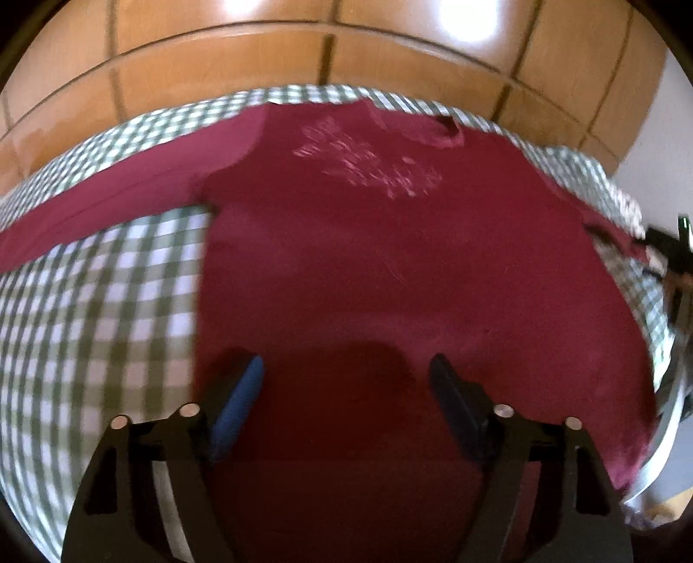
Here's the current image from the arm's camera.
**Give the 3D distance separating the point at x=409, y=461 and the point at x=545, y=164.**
58.1 cm

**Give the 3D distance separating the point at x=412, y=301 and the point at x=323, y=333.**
5.2 cm

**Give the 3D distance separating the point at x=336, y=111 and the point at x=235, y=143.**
11.2 cm

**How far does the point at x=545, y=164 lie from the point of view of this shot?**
38.8 cm

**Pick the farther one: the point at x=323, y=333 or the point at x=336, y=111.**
The point at x=336, y=111

